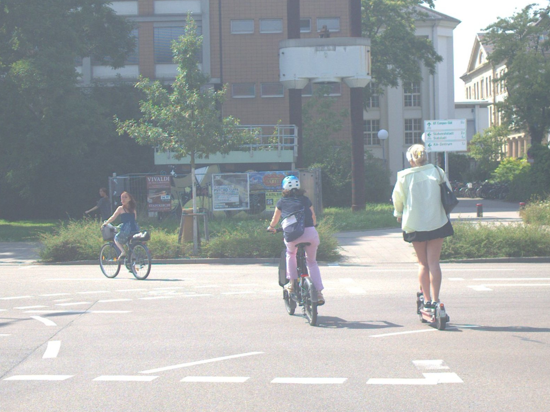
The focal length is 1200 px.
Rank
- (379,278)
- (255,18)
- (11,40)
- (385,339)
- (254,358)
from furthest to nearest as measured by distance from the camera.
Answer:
(255,18)
(11,40)
(379,278)
(385,339)
(254,358)

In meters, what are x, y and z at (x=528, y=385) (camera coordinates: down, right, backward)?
(1.28, 1.81, -8.62)

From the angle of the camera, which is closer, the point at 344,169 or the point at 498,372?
the point at 498,372

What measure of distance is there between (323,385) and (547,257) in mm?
19907

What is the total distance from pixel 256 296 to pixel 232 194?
72.5 ft

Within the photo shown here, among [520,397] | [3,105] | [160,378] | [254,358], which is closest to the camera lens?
[520,397]

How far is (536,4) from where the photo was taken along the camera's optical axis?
60149 millimetres

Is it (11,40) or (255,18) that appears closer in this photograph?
(11,40)

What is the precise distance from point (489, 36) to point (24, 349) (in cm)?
5855

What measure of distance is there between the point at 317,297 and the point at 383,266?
1315cm

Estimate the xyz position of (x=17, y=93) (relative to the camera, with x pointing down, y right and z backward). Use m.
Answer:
(-3.86, -8.92, -41.49)

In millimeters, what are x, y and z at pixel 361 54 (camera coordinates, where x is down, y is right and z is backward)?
(-5811, 3337, -46466)

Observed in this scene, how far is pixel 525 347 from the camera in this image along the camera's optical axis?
35.3ft

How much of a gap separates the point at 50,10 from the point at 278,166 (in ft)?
33.0

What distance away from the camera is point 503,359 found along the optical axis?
988 centimetres

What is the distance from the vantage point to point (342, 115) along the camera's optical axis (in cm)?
5547

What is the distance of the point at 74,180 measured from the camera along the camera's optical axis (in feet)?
157

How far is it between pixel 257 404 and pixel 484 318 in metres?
6.04

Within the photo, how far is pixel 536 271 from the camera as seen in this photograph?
23.1 metres

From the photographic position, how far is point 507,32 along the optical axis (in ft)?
222

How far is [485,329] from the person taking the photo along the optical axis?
1216 cm

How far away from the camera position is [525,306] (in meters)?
15.2

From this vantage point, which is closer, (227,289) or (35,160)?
(227,289)
